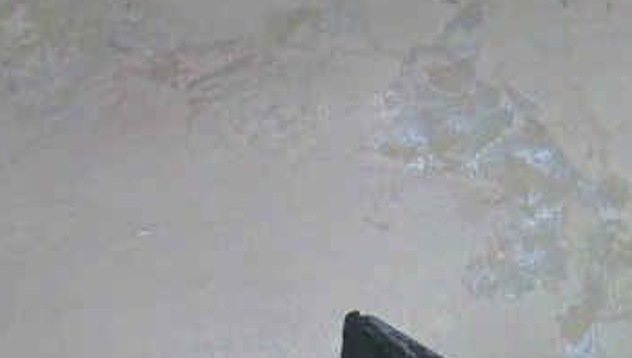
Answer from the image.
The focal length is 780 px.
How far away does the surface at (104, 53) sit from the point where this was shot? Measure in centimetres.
40.3 cm
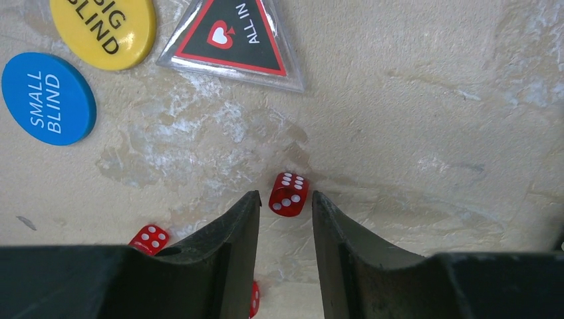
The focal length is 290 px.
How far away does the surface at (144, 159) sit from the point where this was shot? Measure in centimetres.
16.6 cm
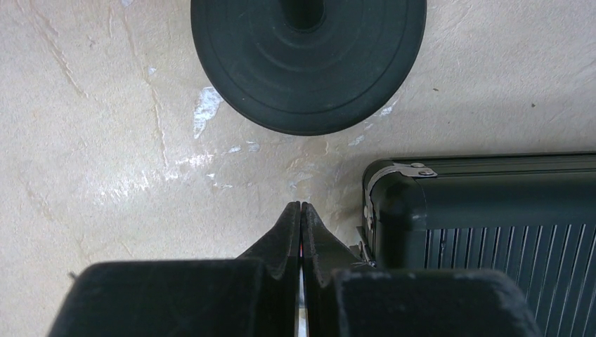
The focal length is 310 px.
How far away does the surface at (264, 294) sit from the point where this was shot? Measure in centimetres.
3.9 cm
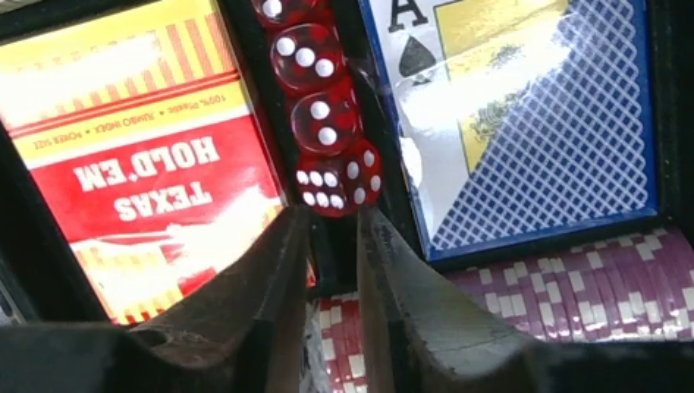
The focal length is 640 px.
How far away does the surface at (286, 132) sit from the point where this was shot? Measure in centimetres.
17.3 cm
